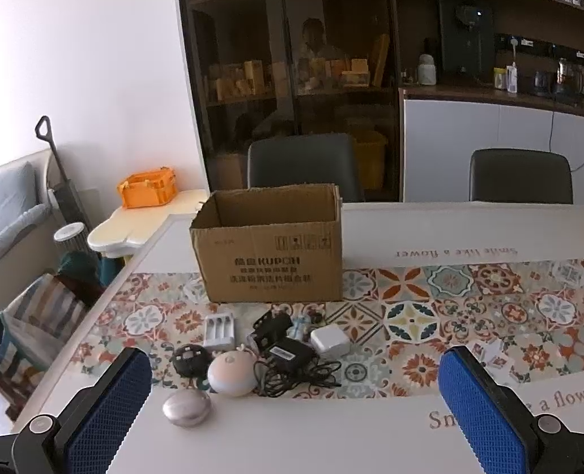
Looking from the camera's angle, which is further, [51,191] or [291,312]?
[51,191]

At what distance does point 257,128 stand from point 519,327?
127.2cm

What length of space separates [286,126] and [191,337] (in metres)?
1.10

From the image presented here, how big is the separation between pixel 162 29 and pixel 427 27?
1.32m

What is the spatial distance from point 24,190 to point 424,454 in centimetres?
244.5

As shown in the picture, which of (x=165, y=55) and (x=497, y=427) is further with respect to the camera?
(x=165, y=55)

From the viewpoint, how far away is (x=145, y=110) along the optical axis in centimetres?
171.7

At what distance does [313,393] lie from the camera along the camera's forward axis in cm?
41.1

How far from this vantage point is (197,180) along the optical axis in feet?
6.15

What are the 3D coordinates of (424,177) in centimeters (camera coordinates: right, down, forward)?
(51.3, -23.5, 127.7)

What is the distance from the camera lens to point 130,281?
2.245 ft

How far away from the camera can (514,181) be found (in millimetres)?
835

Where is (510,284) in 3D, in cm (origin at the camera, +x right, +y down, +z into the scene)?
(40.0, 8.3, 54.6)

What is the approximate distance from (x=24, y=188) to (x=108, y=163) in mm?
647

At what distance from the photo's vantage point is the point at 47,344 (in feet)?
1.74

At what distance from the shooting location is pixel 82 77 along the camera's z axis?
1.65 metres

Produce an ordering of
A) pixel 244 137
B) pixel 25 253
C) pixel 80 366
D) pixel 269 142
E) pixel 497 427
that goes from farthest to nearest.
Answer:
pixel 25 253 > pixel 244 137 > pixel 269 142 > pixel 80 366 > pixel 497 427

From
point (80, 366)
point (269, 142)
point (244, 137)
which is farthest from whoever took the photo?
point (244, 137)

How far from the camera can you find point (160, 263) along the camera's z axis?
2.430 ft

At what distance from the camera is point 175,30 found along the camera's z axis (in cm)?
150.9

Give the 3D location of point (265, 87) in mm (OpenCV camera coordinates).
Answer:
(-108, -621, 1352)

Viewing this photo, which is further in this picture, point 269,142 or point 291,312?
point 269,142

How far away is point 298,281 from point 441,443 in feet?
1.04
